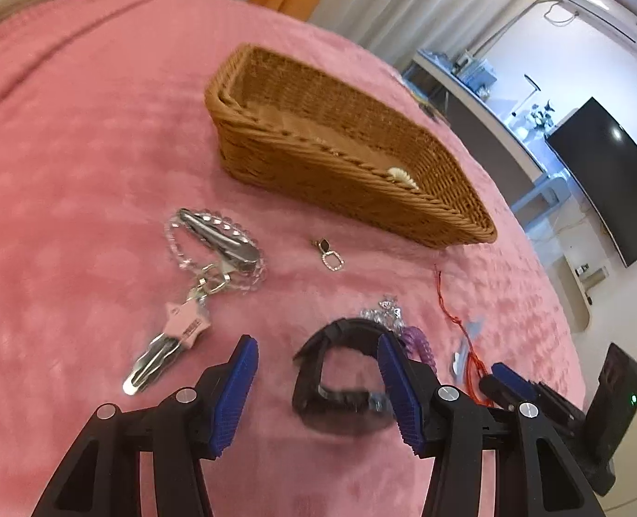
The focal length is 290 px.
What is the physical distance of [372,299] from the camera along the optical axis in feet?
0.643

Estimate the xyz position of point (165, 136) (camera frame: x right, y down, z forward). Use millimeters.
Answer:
(-117, -95, 182)

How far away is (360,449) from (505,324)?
0.862 feet

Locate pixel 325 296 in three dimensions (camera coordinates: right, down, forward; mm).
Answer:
(4, 24, 177)

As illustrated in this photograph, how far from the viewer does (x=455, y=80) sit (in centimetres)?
140.3

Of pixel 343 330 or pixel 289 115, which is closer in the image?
pixel 343 330

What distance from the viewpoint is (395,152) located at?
1.111 ft

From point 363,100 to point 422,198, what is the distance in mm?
175

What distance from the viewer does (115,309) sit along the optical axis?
0.108 meters

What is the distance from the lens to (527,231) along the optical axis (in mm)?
1489

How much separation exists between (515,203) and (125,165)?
1.557 m

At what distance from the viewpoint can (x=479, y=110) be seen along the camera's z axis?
4.206 feet

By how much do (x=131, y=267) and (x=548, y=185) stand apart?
63.04 inches

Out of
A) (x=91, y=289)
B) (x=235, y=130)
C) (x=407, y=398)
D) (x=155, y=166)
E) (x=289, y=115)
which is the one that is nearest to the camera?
(x=407, y=398)

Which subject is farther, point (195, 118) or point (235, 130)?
point (195, 118)

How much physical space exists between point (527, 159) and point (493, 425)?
4.892ft

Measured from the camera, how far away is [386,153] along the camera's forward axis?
13.18 inches

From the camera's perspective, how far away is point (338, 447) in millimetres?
124

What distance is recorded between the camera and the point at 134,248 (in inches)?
5.06

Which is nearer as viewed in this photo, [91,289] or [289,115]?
[91,289]

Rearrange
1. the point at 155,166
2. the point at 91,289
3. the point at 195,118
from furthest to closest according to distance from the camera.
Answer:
the point at 195,118 > the point at 155,166 > the point at 91,289

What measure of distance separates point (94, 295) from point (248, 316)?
0.270 feet

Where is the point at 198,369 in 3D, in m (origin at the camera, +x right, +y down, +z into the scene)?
(-0.056, 0.051, 0.115)
